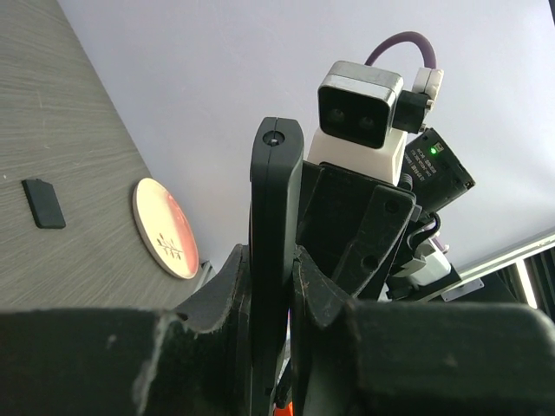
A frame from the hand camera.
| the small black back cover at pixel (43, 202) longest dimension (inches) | 2.4 |
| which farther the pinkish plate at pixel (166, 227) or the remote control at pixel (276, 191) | pinkish plate |
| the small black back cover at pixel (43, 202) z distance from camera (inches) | 14.7 |
